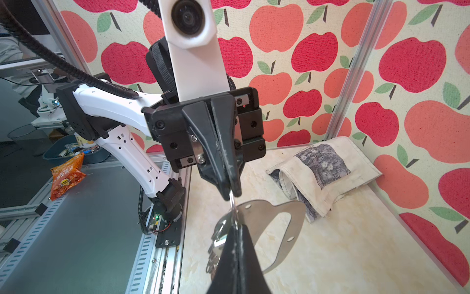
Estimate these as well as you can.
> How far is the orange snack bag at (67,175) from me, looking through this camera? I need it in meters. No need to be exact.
0.64 m
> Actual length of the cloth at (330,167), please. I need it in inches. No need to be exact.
14 in
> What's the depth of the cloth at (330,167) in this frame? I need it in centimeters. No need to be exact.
63 cm
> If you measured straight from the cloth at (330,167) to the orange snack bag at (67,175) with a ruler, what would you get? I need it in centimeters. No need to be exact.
101 cm
